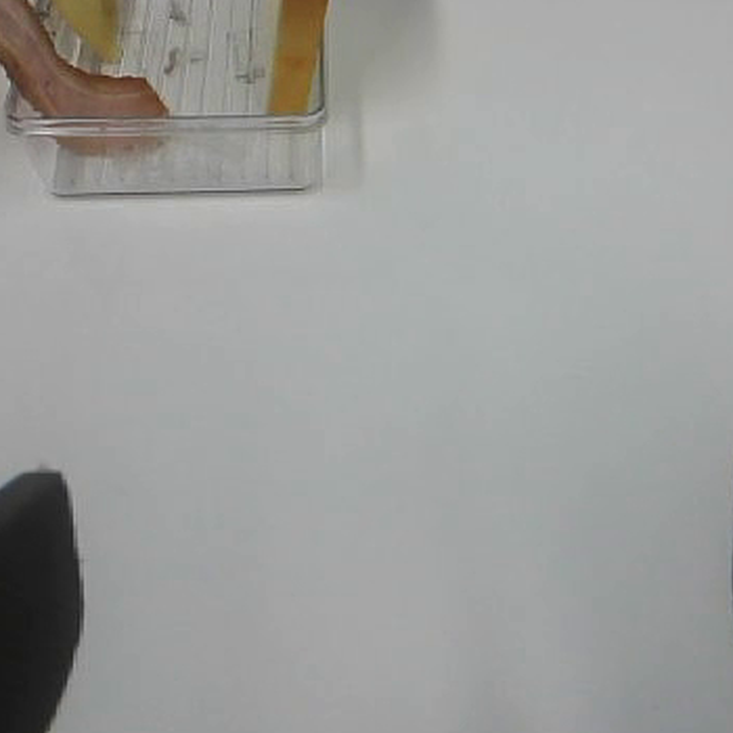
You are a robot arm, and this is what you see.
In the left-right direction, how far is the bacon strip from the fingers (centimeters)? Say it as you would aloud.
Thirteen centimetres left
